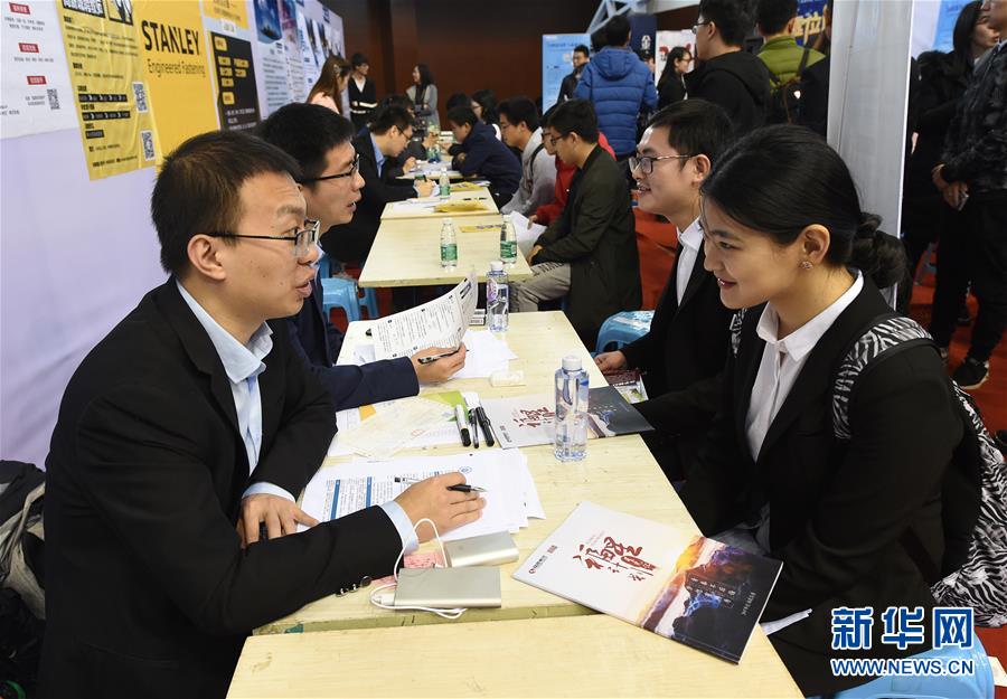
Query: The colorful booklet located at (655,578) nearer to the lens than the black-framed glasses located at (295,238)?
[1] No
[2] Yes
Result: 2
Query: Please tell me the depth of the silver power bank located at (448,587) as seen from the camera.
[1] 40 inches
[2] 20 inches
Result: 1
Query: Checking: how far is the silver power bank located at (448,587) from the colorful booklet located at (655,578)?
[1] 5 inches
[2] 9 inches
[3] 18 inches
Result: 2
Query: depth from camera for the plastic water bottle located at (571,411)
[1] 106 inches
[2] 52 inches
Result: 2
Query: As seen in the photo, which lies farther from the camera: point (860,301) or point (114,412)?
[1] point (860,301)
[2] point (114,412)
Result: 1
